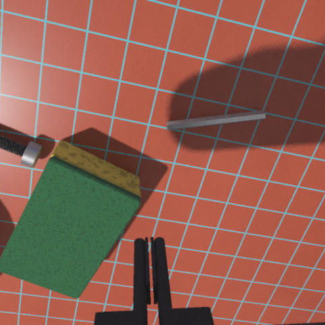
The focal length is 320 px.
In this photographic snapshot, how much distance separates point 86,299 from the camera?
0.257 metres

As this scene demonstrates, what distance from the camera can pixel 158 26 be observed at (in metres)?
0.176

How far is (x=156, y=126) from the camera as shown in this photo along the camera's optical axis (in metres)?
0.200

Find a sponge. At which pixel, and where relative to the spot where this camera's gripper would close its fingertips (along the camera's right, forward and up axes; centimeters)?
(70, 221), offset (-4.9, 5.4, 0.0)

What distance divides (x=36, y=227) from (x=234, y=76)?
148mm

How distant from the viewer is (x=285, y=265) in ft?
0.852

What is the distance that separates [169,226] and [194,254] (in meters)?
0.034

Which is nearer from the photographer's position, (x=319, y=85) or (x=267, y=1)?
(x=267, y=1)

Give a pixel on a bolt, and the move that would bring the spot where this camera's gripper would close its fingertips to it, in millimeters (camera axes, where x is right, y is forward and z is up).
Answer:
(2,142), offset (-89, 52, 46)

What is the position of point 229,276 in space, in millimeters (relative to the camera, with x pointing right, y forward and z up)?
(53, 259, -91)

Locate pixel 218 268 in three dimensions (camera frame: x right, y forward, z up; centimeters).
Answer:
(4.4, 25.5, -8.4)

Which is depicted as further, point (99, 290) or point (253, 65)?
point (99, 290)

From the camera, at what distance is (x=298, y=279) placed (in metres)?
0.268

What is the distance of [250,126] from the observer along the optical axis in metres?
0.206

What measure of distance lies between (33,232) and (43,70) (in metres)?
0.095

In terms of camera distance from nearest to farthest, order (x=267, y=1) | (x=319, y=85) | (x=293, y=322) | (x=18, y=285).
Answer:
(x=267, y=1), (x=319, y=85), (x=18, y=285), (x=293, y=322)

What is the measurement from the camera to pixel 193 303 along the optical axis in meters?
0.269

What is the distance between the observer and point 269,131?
20.9 cm

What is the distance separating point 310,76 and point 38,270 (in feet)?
0.678
